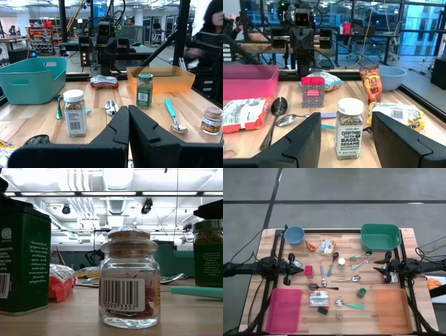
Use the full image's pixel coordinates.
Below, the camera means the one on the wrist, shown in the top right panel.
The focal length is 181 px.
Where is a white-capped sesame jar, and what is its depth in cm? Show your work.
Pixel: (350, 128)
Edges: (348, 158), (350, 97)
Size in pixels = √((350 − 348)² + (158 − 97)²) = 61 px
Real size ≈ 11.1 cm
Depth = focal length × real size ÷ size in pixels = 181 × 11.1 ÷ 61 = 32.9 cm
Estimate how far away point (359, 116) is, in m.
0.309
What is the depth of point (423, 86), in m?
3.440
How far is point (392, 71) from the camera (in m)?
0.726
